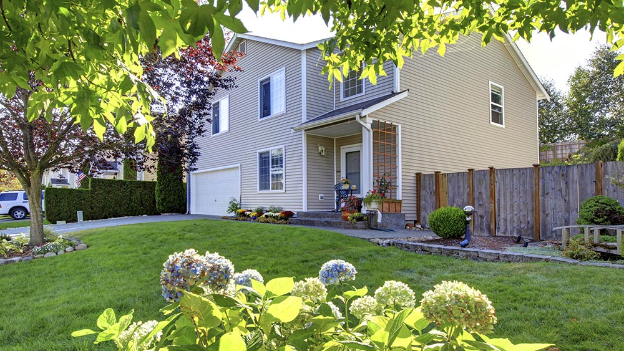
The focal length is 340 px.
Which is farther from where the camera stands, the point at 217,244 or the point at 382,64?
the point at 217,244

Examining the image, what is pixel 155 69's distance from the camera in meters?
6.21

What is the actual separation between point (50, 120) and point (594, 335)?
378cm

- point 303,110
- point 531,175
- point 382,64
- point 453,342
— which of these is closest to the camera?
point 453,342

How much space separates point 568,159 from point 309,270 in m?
18.9

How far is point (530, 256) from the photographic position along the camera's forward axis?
17.1ft

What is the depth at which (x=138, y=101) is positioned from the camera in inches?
85.6

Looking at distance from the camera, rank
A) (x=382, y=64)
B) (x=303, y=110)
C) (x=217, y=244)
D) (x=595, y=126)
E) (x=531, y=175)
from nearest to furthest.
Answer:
1. (x=382, y=64)
2. (x=217, y=244)
3. (x=531, y=175)
4. (x=303, y=110)
5. (x=595, y=126)

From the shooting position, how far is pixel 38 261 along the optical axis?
568 cm

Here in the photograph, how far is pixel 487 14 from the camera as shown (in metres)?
3.37

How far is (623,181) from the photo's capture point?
19.9 ft

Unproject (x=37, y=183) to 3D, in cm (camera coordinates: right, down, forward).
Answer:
(-573, 17, 714)

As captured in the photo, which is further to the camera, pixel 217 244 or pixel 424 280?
pixel 217 244

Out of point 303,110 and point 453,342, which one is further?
point 303,110

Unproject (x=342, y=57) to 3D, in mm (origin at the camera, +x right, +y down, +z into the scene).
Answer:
(302, -1177, 3420)

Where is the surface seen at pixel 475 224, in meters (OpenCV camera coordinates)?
(4.14, 1.25, 8.66)

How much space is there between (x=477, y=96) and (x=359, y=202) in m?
6.47

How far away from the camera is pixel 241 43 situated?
14.3m

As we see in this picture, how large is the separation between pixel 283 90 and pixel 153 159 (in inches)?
220

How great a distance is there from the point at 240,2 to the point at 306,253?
4627mm

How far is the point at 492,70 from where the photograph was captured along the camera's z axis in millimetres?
12766

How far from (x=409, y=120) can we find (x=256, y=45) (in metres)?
6.83

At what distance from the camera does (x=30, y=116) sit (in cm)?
197
